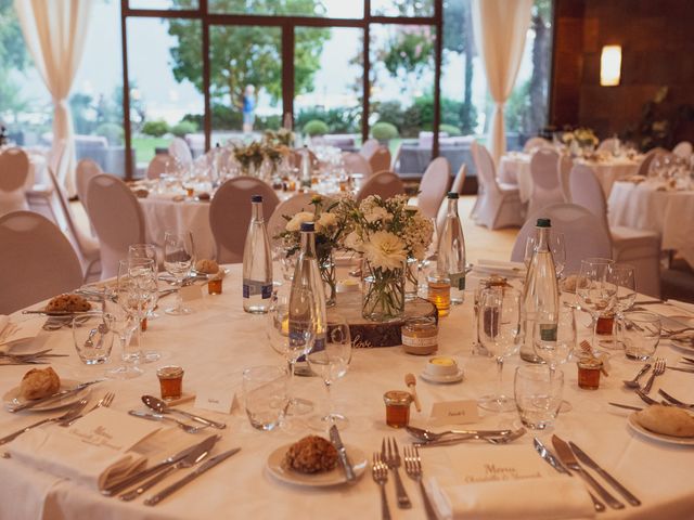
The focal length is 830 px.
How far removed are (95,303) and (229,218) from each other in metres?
2.40

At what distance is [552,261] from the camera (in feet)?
7.46

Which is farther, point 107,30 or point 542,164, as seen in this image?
point 107,30

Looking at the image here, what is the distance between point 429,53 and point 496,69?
98 cm

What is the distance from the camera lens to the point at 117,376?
2039 mm

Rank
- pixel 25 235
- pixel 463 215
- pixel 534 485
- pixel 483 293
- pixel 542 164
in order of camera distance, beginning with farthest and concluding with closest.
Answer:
pixel 463 215 → pixel 542 164 → pixel 25 235 → pixel 483 293 → pixel 534 485

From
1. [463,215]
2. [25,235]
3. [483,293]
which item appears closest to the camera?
[483,293]

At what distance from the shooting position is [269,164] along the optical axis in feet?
20.7

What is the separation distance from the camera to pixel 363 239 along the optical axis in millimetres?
2258

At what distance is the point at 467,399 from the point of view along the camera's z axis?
188 centimetres

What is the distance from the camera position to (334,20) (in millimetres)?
11555

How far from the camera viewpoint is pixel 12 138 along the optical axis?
37.0 ft

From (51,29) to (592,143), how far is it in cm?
692

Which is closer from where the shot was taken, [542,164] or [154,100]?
[542,164]

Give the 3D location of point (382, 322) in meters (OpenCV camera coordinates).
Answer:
(0.10, 0.17, 2.28)

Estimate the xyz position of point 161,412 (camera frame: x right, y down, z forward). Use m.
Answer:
(-0.40, 0.33, 1.81)

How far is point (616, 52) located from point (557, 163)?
3181 millimetres

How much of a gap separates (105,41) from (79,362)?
9930 mm

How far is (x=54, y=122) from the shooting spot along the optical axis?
10.9 metres

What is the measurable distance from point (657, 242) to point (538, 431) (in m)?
4.92

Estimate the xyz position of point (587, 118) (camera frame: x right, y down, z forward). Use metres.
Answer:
(3.53, -2.08, 12.25)

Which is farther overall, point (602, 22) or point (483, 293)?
point (602, 22)

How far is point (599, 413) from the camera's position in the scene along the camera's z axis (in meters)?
1.84
